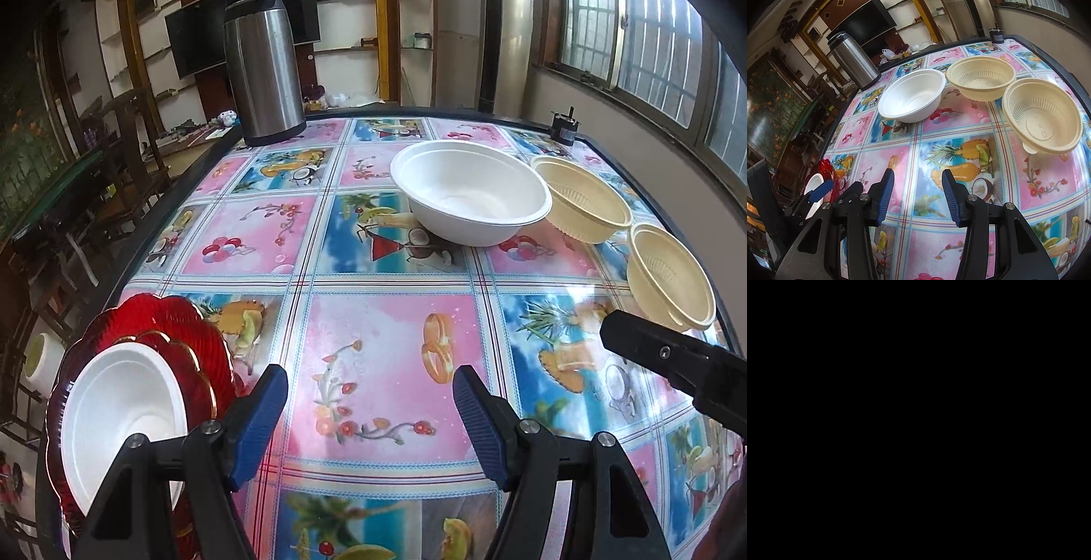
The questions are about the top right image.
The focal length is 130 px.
Who's farther from the camera here, the white bowl at x=912, y=97 or the surface at x=817, y=129? The surface at x=817, y=129
Who's farther from the camera here, the surface at x=901, y=197 or the red plates at x=827, y=172? The red plates at x=827, y=172
Who's farther from the camera here, the surface at x=829, y=176 or the surface at x=911, y=168? The surface at x=829, y=176
How far is the surface at x=817, y=129 located from the red plates at x=827, y=172? 73.2 inches
What's the length of the vector from the surface at x=973, y=46 to the surface at x=911, y=168? 19.4 inches
Checking: how far is the surface at x=839, y=156 from my camera right now? 13.3 inches
